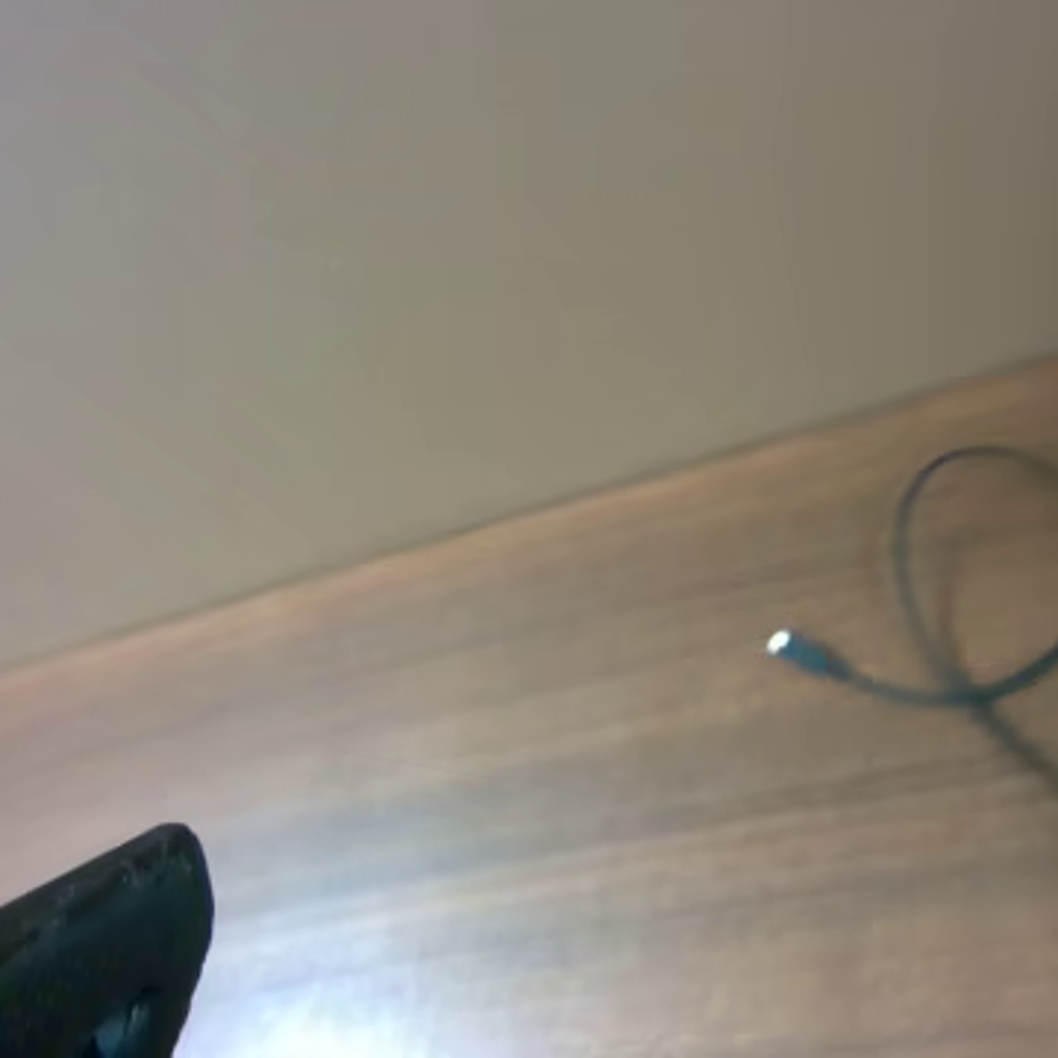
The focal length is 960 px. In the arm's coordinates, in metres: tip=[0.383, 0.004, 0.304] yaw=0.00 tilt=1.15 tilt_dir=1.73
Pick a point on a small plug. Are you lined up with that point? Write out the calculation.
Small plug: pixel (792, 645)
Going straight down, the gripper lands: below the image
Gap right in the image: about -0.048 m
Gap up in the image: about 0.229 m
Image right, in the arm's axes = (cos(yaw), sin(yaw)) = (cos(0.00), sin(0.00)) = (1.000, 0.000)
Image up, in the arm's axes = (-sin(yaw), cos(yaw)) = (0.000, 1.000)
Move = gap right * image right + gap up * image up = -0.048 * (1.000, 0.000) + 0.229 * (0.000, 1.000) = (-0.048, 0.229) m
Target = tip + move = (0.383, 0.004) + (-0.048, 0.229) = (0.335, 0.233) m
Length of the move = sqrt((-0.048)^2 + 0.229^2) = 0.234 m
Lined up (within 0.02 m)? 0.234 >= 0.02, so no
